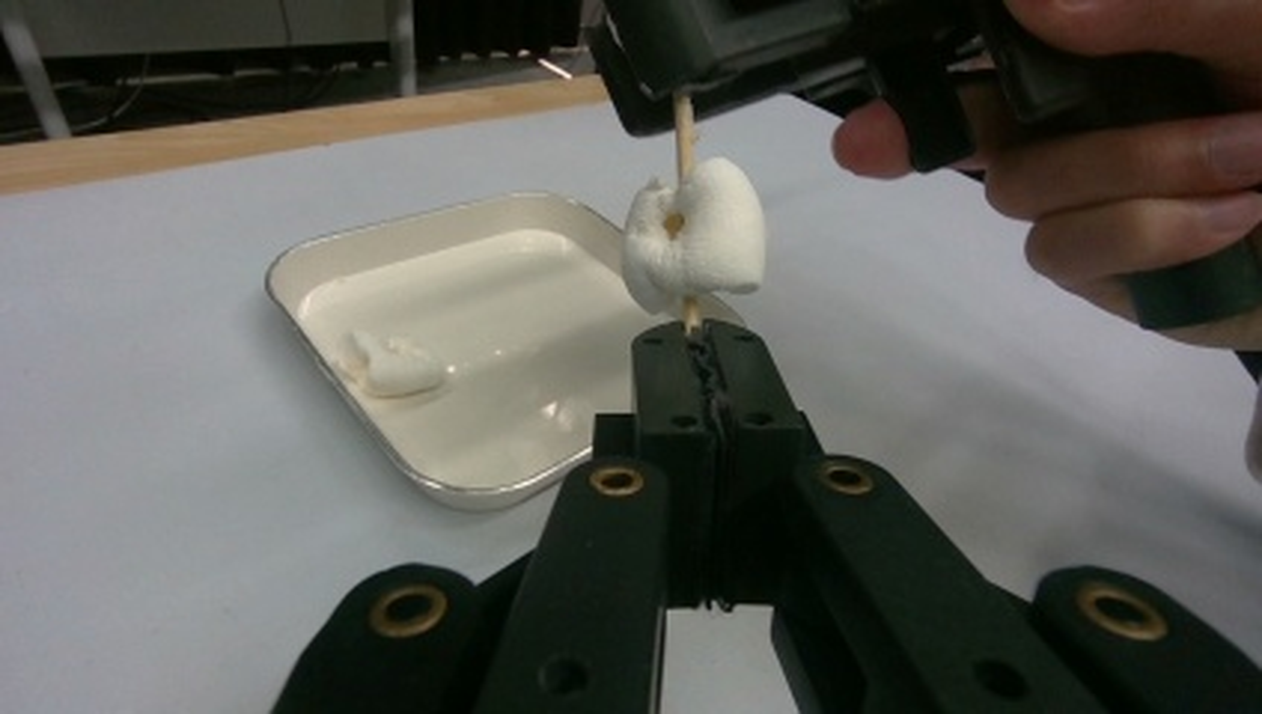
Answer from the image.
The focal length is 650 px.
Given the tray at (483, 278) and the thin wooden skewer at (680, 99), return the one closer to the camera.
the thin wooden skewer
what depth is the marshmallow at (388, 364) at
0.217 m
